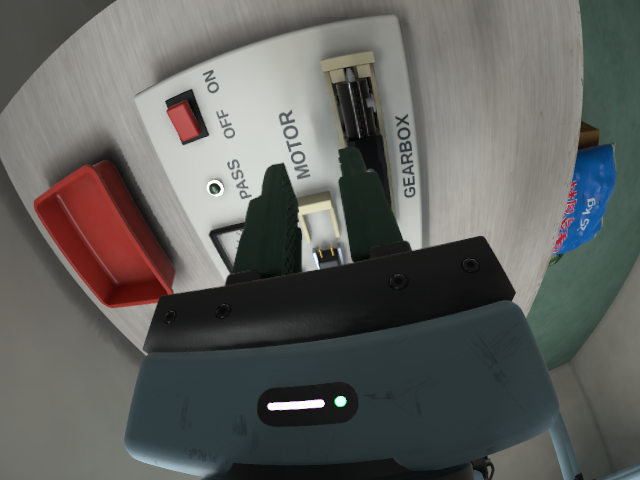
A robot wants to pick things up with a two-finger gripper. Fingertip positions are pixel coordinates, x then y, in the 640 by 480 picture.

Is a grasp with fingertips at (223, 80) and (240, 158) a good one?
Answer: No

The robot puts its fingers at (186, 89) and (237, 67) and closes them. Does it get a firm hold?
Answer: No

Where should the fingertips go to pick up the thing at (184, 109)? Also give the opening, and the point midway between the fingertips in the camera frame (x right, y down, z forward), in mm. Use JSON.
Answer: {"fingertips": [[165, 129], [209, 108]], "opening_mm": 40, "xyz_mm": [-96, -87, 176]}

